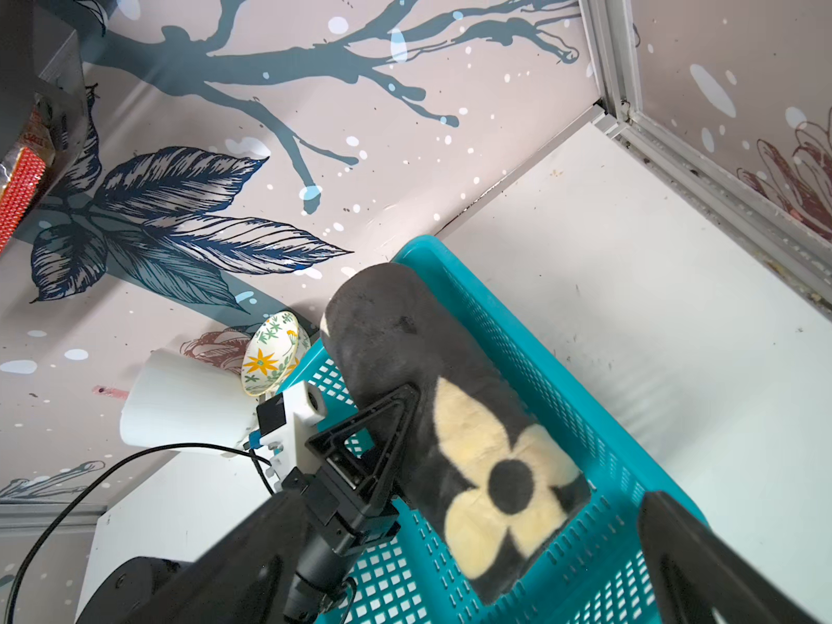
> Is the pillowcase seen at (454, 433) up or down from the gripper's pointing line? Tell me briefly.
It's down in the gripper's frame.
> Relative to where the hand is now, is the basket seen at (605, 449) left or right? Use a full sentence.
Relative to my fingers, the basket seen at (605, 449) is on my right.
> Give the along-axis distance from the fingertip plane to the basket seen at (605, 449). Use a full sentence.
The gripper's remaining advance to be level with the basket seen at (605, 449) is 10.8 cm.
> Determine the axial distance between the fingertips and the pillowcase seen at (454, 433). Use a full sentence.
In the pointing direction, the distance still to close between the jaws and the pillowcase seen at (454, 433) is 11.8 cm.
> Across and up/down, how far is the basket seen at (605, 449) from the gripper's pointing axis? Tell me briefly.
Shift 9.2 cm to the right and 9.3 cm down.
